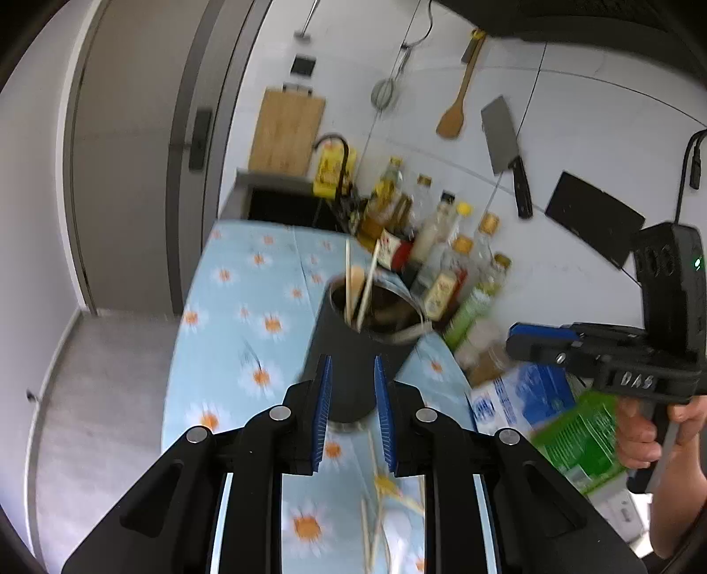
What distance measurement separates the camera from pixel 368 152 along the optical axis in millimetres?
1068

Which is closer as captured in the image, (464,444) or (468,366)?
(464,444)

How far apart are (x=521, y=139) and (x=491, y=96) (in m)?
0.164

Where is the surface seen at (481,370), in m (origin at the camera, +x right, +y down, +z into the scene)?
(0.213, 0.127, 0.416)

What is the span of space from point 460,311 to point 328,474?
371 millimetres

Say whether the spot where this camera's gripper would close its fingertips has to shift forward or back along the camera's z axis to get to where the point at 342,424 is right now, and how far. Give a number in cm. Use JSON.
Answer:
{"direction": "forward", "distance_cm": 17.8}

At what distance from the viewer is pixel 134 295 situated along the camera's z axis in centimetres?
118.4

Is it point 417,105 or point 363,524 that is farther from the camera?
point 417,105

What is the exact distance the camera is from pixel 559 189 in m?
0.336

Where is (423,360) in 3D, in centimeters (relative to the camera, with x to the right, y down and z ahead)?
(12.1, 11.6, 46.1)

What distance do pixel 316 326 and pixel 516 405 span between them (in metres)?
0.326

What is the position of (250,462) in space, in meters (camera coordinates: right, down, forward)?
(-0.027, 0.043, 0.057)

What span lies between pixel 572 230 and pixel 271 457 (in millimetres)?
471

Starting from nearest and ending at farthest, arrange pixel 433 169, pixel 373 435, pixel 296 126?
pixel 373 435 → pixel 433 169 → pixel 296 126

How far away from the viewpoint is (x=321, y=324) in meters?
0.254

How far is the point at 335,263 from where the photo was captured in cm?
65.3

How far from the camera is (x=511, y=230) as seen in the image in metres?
0.445

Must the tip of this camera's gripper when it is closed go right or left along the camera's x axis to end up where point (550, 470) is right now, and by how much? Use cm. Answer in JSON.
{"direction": "right", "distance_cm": 5.2}

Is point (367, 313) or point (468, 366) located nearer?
point (367, 313)

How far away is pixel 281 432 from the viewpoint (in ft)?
0.235

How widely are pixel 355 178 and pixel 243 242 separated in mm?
733

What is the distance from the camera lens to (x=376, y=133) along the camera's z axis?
3.278ft

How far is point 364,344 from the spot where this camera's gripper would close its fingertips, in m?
0.098

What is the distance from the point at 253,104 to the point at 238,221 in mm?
587

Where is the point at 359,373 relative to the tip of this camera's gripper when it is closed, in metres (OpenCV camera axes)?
(0.004, 0.039, 0.118)

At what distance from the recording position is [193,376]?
0.982 ft

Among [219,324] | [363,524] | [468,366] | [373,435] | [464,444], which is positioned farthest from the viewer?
[468,366]
